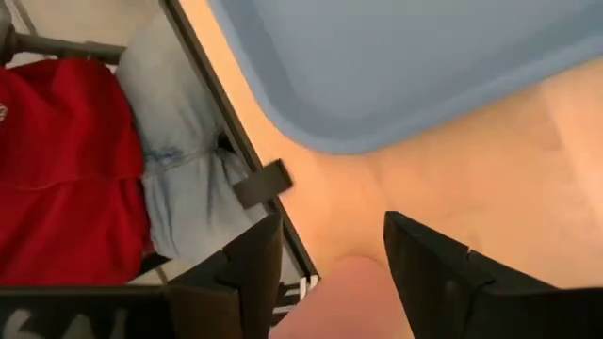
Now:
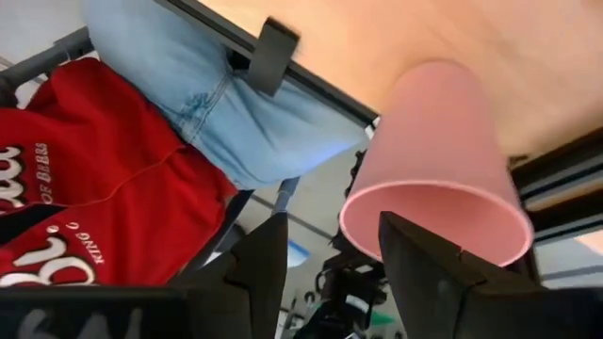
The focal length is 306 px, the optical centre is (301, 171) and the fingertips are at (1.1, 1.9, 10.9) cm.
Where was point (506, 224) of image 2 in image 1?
out of view
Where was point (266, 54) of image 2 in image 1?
[260, 178]
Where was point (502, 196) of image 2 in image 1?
out of view
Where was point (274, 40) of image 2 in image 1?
[272, 174]
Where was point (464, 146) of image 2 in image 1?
out of view
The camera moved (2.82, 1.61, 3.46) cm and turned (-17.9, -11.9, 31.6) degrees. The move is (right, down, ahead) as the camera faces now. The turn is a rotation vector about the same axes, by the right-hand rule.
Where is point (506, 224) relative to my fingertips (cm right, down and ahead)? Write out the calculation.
In image 1: out of view, so can't triangulate
Estimated depth ≈ 14.4 cm
Right of the camera = (x − centre x) × depth ÷ focal length = (506 − 301) × 14.4 ÷ 306 = 9.6 cm
Down from the camera = (y − centre y) × depth ÷ focal length = (224 − 171) × 14.4 ÷ 306 = 2.5 cm
Offset = (right, down, depth) − fingertips = (9.6, 2.5, 14.4) − (1.1, 1.9, 10.9) = (8.5, 0.6, 3.5) cm
Is that point where the fingertips would close? no
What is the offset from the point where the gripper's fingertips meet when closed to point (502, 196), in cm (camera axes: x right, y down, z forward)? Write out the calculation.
In image 1: out of view, so can't triangulate
Estimated depth ≈ 12.0 cm
Right of the camera = (x − centre x) × depth ÷ focal length = (502 − 301) × 12.0 ÷ 306 = 7.9 cm
Down from the camera = (y − centre y) × depth ÷ focal length = (196 − 171) × 12.0 ÷ 306 = 1.0 cm
Offset = (right, down, depth) − fingertips = (7.9, 1.0, 12.0) − (1.1, 1.9, 10.9) = (6.8, -0.9, 1.1) cm
Is that point where the fingertips would close? no
